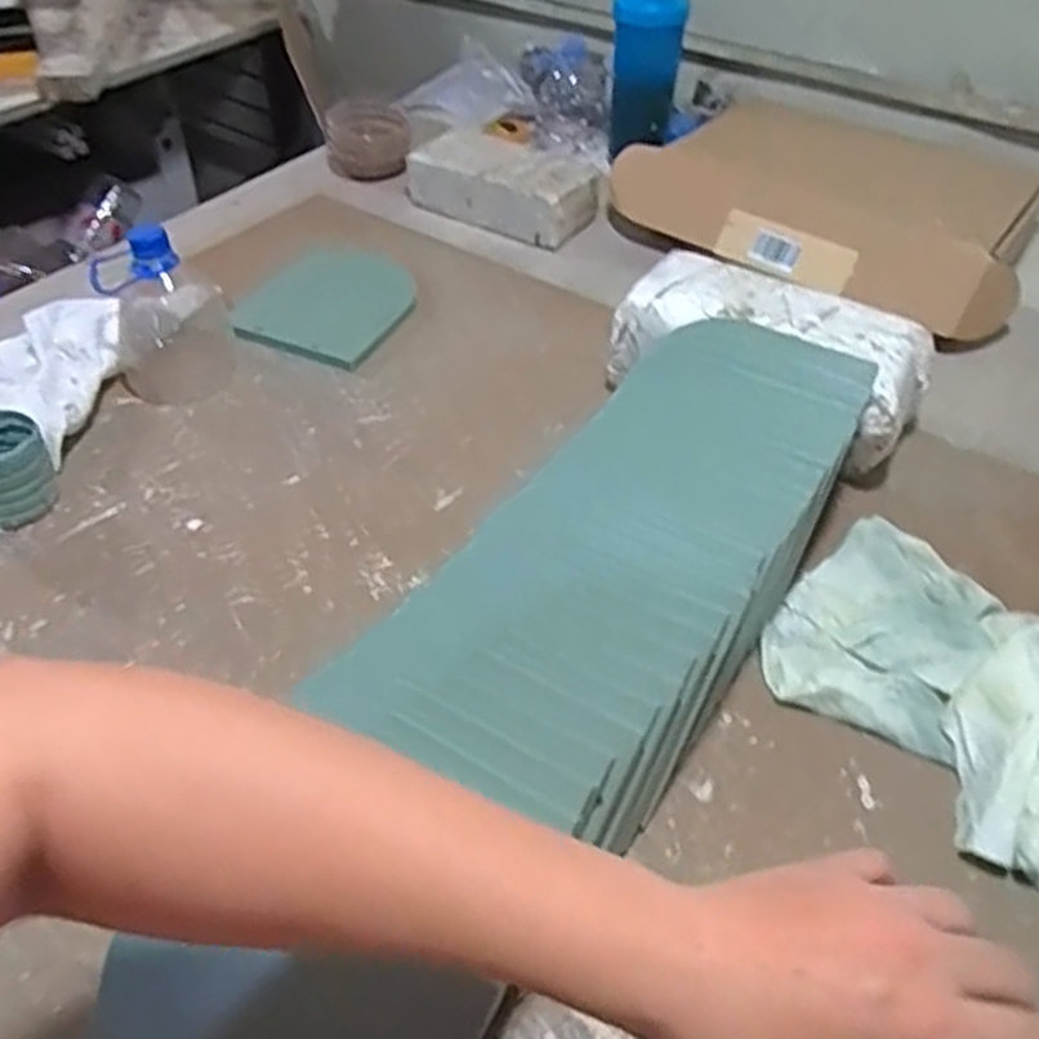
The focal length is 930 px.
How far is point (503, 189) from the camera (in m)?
1.031
